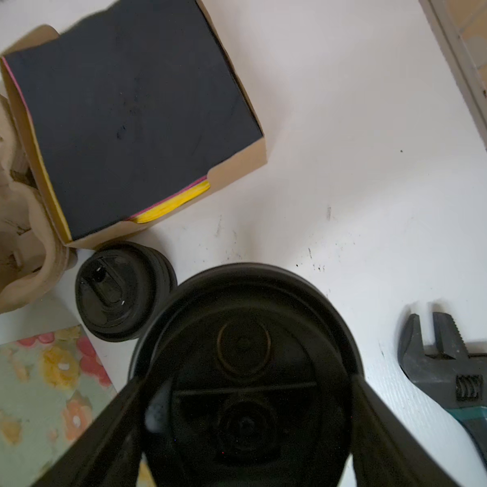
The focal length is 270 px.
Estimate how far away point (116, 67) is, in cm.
27.4
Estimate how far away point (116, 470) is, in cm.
7.7
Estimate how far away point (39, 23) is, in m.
0.35
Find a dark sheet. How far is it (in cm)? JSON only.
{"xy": [134, 110], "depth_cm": 26.6}
